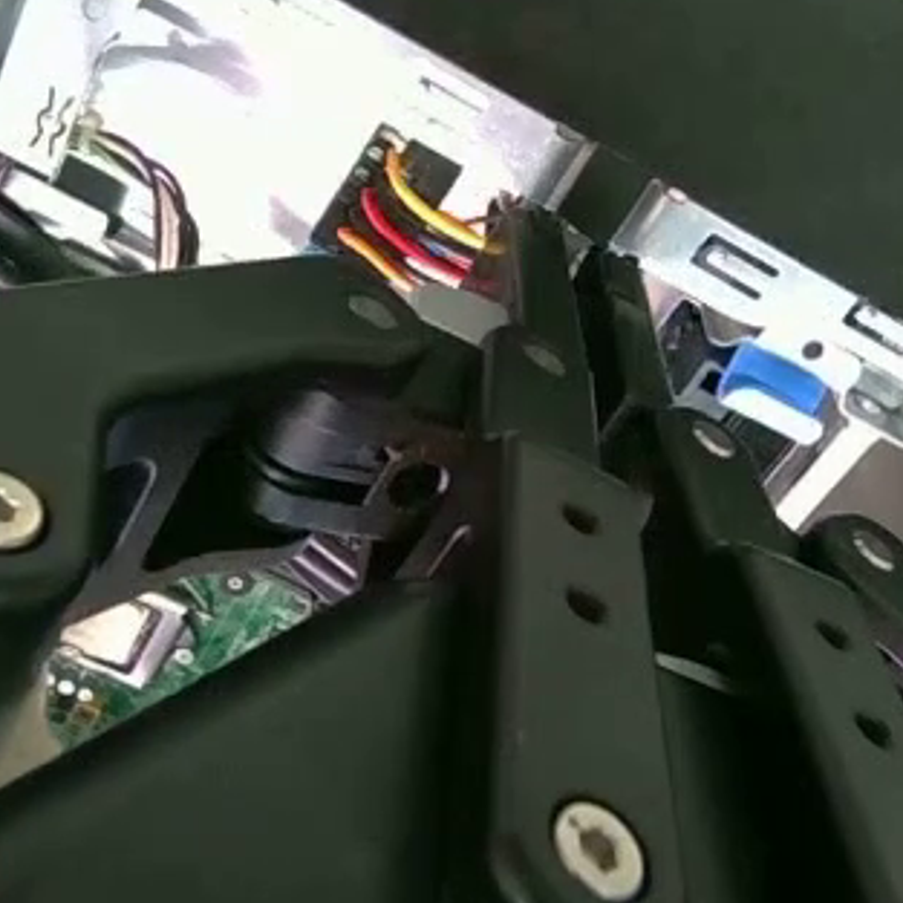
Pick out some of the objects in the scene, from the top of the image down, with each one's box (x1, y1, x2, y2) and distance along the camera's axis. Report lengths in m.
1. blue plastic latch: [718, 343, 828, 444]; 0.177 m
2. green circuit board: [46, 574, 312, 747]; 0.400 m

